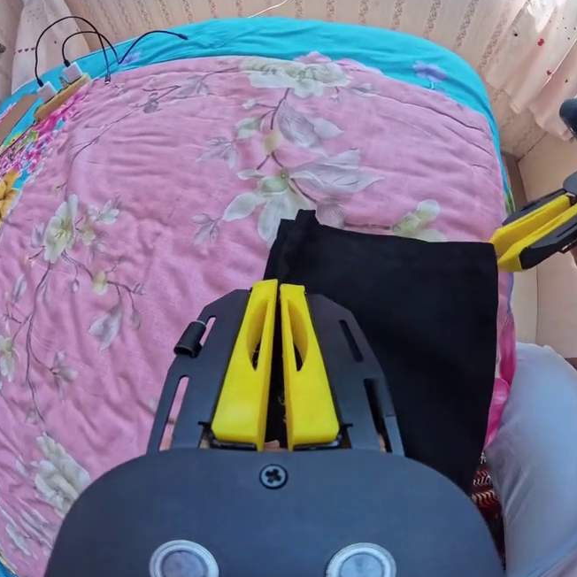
How far does the surface at x=408, y=114 lie from the point of view of this shot? Answer in cm. Return JSON. -> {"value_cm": 29.4}
distance from camera to the surface at x=332, y=61? Answer in cm. Return JSON. -> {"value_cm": 33.9}
Estimate how far from the lens the surface at x=247, y=220 is. Answer in cm. Return JSON. -> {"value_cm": 26.4}
What's the z-distance of the surface at x=118, y=400 from the camera? Answer in cm. Return JSON. -> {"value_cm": 22.1}
Say how much deeper the surface at x=390, y=119 sits than the surface at x=465, y=244. Answer in cm. Return JSON. -> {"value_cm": 4.6}
The surface at x=341, y=210 — depth? Answer in cm. Return JSON. -> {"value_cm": 26.0}
How far is the surface at x=390, y=119 to the surface at x=465, y=244? Answer in cm. Return JSON. -> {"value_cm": 20.7}
